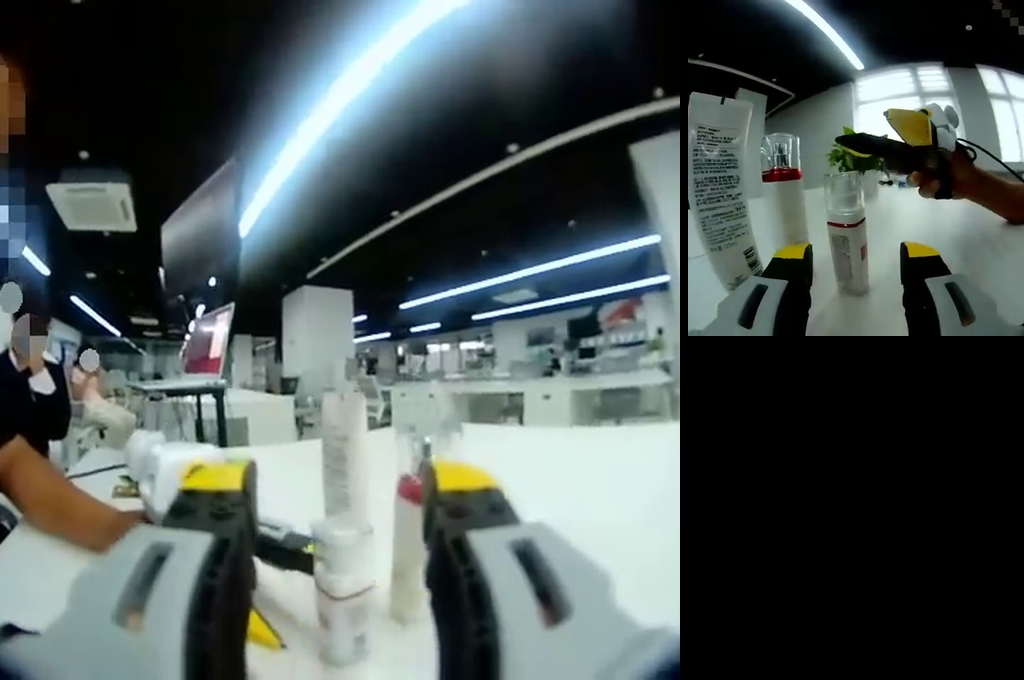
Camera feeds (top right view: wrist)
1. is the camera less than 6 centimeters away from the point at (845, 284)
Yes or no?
No.
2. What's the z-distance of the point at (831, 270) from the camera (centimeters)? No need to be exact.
16 centimeters from the camera.
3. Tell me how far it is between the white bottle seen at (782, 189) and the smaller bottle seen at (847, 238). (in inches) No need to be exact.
They're about 3 inches apart.
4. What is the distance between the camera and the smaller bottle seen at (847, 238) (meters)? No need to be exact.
About 0.11 meters.
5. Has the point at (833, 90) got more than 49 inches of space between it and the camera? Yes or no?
Yes.
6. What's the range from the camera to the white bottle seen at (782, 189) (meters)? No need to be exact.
It's roughly 0.13 meters from the lens.
